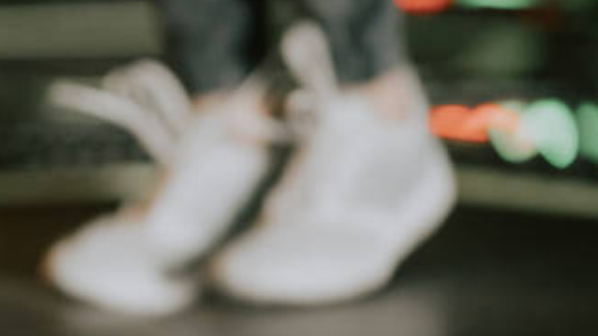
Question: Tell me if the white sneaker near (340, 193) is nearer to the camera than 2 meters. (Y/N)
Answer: Y

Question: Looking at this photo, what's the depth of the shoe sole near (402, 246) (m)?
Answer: 1.52 meters

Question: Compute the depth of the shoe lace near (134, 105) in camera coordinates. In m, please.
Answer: 1.57 meters

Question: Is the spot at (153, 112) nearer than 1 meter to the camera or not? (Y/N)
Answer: N

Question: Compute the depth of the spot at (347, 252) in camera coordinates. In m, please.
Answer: 1.46 meters

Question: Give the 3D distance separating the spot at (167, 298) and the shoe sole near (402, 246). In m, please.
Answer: 0.17 meters

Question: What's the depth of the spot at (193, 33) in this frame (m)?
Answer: 1.53 meters

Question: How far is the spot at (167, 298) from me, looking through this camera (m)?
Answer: 1.46 meters

